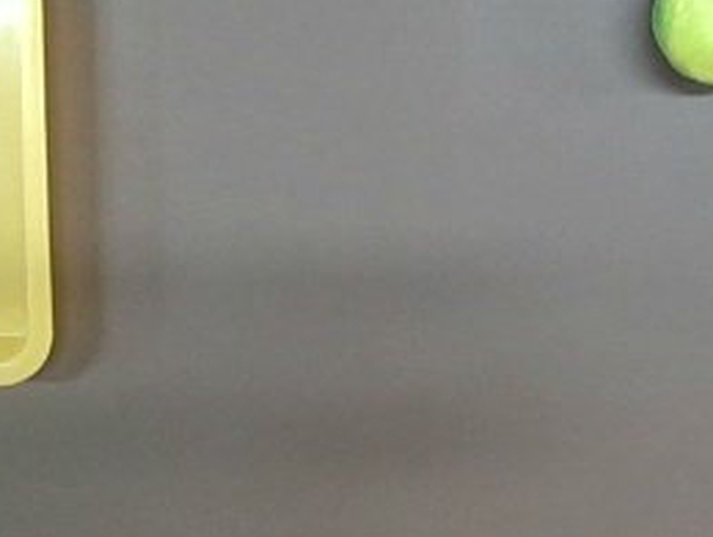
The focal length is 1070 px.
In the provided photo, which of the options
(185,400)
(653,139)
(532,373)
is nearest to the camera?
(653,139)

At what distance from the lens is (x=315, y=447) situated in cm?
69.3

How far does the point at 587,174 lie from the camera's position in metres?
0.624

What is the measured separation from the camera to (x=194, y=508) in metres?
0.719

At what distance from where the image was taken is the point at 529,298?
25.39 inches

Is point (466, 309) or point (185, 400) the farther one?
point (185, 400)

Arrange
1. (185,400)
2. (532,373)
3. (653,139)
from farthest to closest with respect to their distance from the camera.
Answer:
(185,400) → (532,373) → (653,139)

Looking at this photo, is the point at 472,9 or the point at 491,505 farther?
the point at 491,505

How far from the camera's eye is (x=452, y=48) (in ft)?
2.061

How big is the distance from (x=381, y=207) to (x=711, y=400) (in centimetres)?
23.5

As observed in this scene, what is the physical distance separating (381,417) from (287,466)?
71 mm

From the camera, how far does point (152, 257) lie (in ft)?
2.269

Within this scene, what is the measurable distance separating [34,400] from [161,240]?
139 mm

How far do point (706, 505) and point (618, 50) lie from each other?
0.943 ft

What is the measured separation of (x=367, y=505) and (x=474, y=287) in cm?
16.1

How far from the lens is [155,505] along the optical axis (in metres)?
0.724

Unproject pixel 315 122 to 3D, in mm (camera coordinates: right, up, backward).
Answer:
(-22, 86, -654)

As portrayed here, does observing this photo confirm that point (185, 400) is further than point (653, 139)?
Yes

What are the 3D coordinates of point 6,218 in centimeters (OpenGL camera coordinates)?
(-21.0, 2.9, -70.0)

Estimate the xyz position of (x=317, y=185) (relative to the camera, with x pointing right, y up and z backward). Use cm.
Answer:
(-2.1, 4.9, -66.1)

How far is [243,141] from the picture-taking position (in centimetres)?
66.6

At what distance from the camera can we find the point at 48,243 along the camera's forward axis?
2.234 feet

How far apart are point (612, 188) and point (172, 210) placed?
0.269 m
